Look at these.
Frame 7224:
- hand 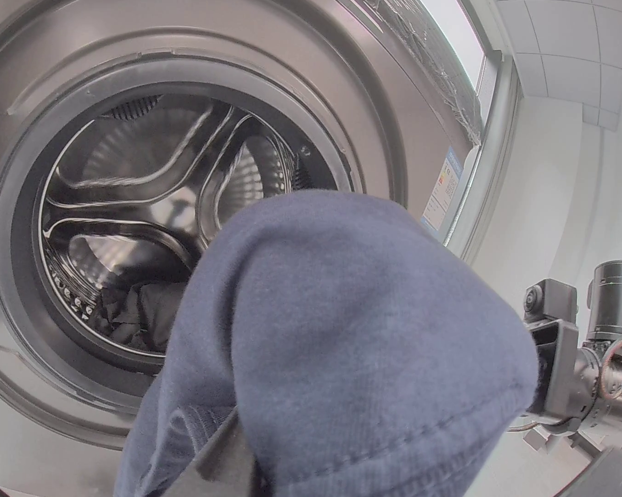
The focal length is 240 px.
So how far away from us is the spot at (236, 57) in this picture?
127 millimetres
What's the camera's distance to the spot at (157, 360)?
226 millimetres
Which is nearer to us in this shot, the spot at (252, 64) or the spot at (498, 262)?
The spot at (252, 64)
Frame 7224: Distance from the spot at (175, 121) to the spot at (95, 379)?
389 millimetres
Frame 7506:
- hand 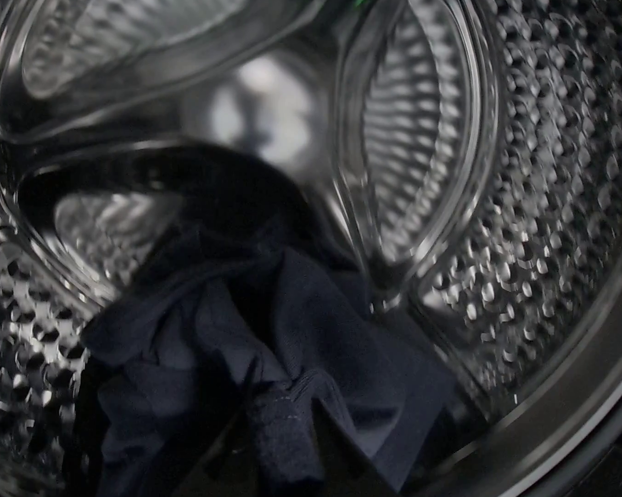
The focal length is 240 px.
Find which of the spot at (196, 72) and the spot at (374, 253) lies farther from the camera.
The spot at (374, 253)
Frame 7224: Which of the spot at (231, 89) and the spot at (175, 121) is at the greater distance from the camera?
The spot at (175, 121)
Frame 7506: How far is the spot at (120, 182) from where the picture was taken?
150 millimetres
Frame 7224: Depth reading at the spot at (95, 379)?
141 millimetres
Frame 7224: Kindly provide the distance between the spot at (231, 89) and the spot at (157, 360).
285 millimetres
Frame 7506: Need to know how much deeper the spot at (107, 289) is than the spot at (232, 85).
53 millimetres
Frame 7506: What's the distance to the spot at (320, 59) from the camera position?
138 millimetres
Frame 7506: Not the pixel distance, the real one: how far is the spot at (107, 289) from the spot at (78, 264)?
39 millimetres
